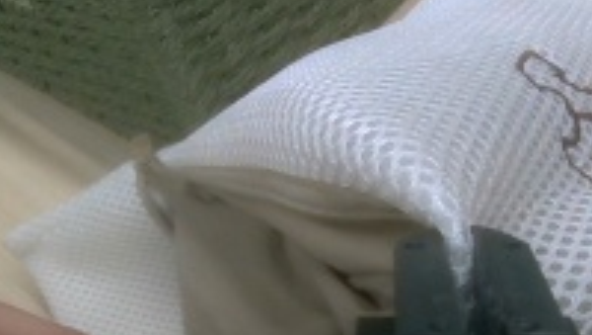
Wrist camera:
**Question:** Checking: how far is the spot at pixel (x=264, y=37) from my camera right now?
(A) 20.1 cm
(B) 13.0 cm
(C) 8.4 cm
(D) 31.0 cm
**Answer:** (D)

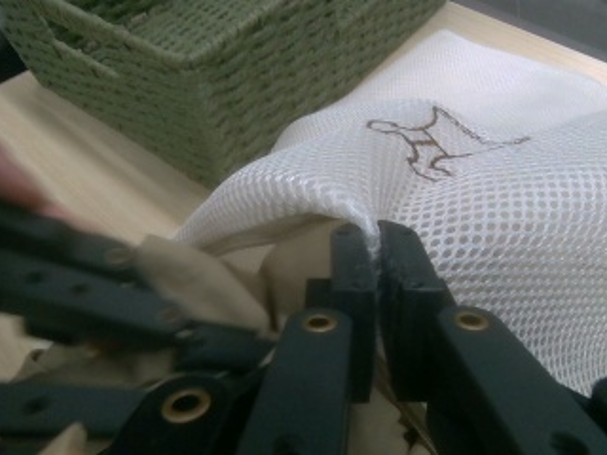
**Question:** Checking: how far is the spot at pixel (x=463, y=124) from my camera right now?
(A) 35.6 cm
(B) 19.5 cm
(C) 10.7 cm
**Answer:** (B)

